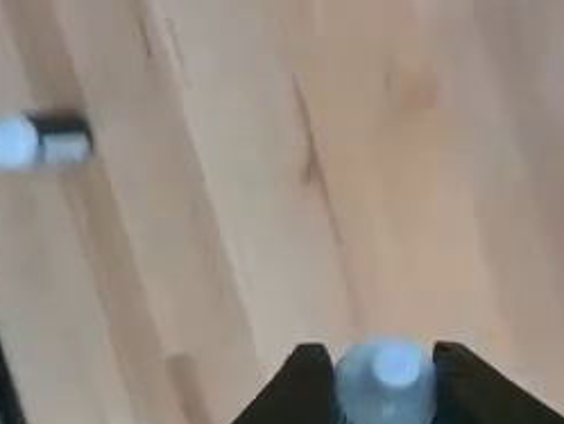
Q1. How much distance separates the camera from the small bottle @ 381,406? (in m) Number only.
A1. 0.092

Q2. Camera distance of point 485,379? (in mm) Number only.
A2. 88

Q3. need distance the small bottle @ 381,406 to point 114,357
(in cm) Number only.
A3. 22.2

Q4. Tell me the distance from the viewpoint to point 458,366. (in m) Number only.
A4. 0.093

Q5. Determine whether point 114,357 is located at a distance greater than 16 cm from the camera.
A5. yes

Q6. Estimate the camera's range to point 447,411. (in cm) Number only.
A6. 8.5

